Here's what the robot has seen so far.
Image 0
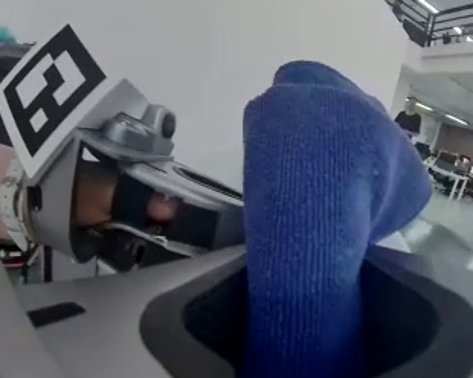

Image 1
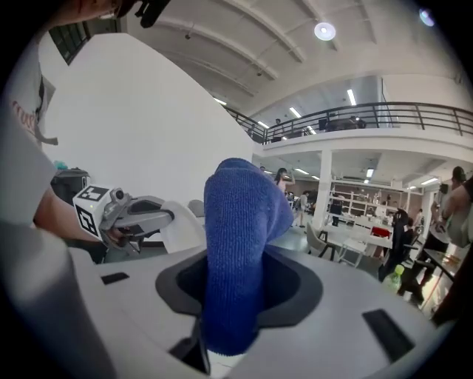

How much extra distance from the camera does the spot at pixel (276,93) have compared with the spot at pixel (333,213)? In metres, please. 1.47 m
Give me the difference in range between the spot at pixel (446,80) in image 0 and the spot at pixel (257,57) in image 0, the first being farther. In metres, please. 1.40 m
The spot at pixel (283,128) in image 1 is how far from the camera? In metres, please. 4.01 m
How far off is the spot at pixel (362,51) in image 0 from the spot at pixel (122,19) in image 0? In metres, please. 1.76 m
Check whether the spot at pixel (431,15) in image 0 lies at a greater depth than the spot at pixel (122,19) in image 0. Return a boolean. true
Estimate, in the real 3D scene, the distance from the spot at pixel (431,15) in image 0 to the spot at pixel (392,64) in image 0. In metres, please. 3.11 m
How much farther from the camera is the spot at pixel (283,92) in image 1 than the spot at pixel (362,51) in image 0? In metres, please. 2.10 m
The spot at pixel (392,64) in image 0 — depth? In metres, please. 1.46 m
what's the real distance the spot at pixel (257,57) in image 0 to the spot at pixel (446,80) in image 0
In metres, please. 4.19 m
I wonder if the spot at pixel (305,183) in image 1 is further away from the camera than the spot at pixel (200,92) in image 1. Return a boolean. true
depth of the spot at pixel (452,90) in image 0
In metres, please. 3.09 m
